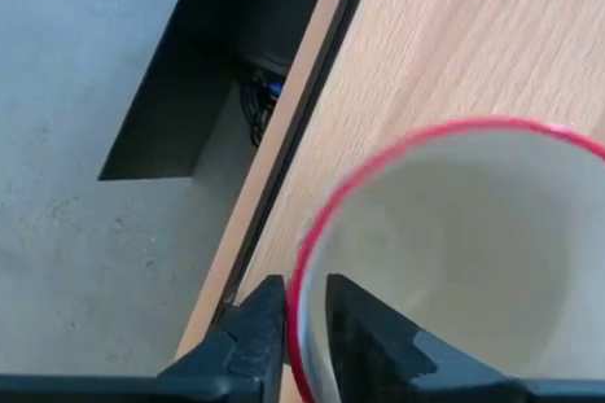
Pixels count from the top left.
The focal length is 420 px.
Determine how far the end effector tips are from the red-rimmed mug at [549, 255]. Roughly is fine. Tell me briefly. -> 88 millimetres, roughly.
